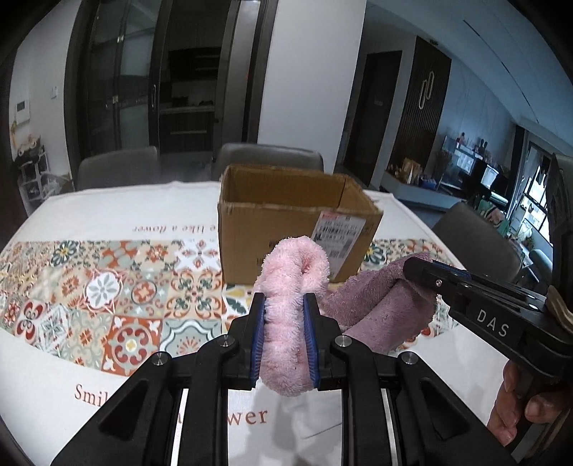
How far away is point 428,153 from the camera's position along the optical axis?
2320 millimetres

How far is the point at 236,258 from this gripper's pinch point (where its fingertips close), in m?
0.192

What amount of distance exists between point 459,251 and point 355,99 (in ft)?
11.160

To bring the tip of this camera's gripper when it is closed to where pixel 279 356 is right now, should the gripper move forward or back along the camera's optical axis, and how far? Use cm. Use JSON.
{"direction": "back", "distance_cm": 4.2}

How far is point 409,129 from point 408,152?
314 millimetres

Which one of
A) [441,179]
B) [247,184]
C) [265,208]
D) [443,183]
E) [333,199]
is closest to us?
[265,208]

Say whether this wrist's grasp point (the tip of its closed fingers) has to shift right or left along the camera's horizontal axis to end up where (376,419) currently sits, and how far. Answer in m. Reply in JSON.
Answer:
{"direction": "right", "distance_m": 0.024}

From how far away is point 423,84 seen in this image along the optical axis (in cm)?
163.8

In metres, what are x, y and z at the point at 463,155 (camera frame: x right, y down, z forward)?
(2.732, -1.337, 2.307)

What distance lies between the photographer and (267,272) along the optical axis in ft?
0.369

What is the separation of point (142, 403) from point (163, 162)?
3281 millimetres

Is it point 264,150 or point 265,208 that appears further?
point 264,150

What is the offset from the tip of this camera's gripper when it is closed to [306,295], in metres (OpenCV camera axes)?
(0.011, -0.009, -0.025)

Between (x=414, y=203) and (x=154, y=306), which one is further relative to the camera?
(x=414, y=203)

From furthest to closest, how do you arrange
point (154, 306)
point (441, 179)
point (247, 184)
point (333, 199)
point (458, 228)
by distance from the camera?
point (441, 179) > point (458, 228) > point (333, 199) > point (247, 184) > point (154, 306)

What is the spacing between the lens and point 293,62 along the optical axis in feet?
3.323

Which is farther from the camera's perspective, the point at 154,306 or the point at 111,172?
the point at 111,172

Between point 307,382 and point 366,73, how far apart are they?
12.647 ft

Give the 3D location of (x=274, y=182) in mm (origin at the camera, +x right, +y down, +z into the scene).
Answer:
(-17, -112, 390)

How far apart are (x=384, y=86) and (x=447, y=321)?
312.6cm

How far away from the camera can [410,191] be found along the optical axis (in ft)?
7.171

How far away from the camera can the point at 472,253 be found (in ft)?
1.614

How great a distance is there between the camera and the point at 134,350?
22.3 centimetres

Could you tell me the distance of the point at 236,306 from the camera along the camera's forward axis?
0.318m

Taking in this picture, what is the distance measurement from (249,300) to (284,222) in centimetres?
13.6

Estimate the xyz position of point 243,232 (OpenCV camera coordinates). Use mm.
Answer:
(-52, -15, 281)

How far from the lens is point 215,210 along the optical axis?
20.50 inches
